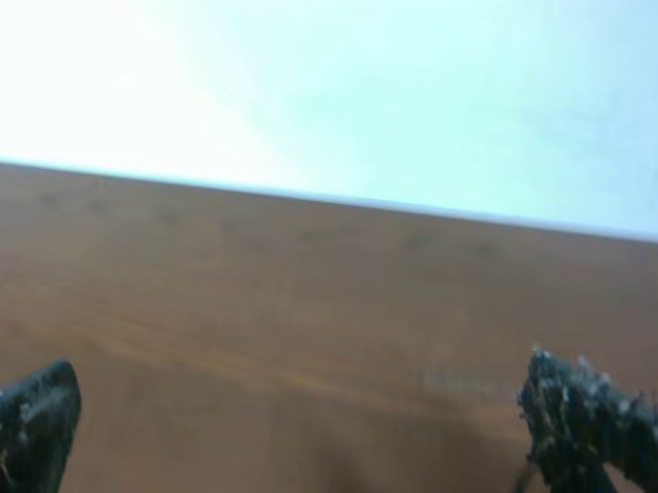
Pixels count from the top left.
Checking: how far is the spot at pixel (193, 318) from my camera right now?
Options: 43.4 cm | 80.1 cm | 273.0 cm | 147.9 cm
43.4 cm
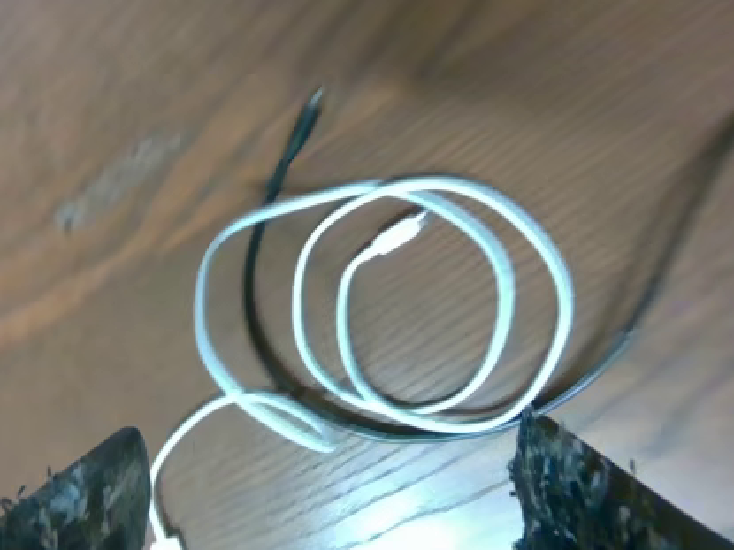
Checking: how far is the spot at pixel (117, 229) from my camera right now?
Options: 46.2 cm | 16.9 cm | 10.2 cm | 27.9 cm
27.9 cm
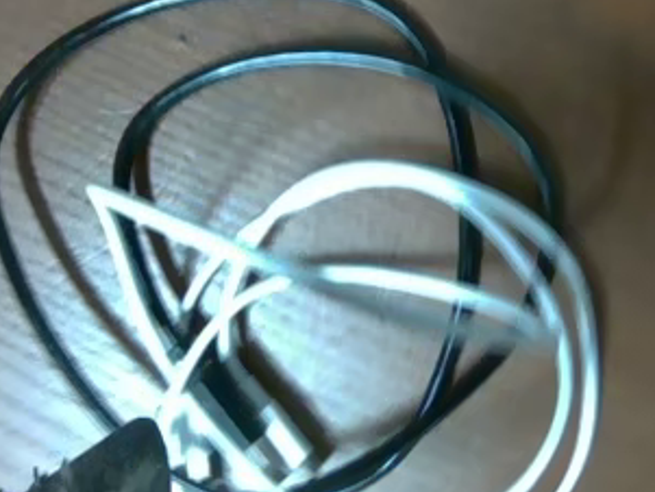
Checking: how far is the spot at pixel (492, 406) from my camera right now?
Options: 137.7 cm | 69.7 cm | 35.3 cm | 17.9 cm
17.9 cm
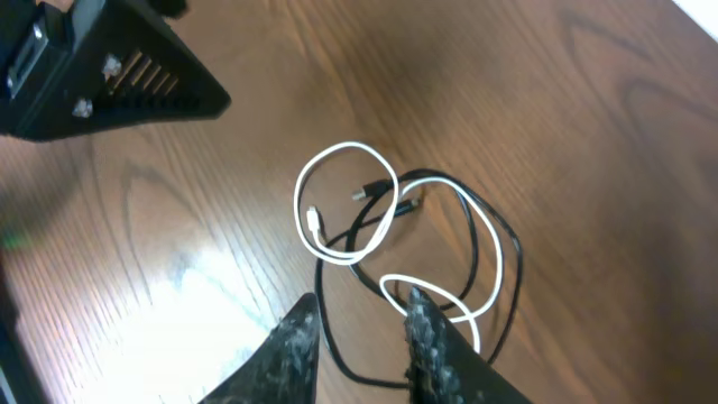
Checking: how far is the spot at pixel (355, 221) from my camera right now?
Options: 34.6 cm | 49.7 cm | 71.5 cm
34.6 cm
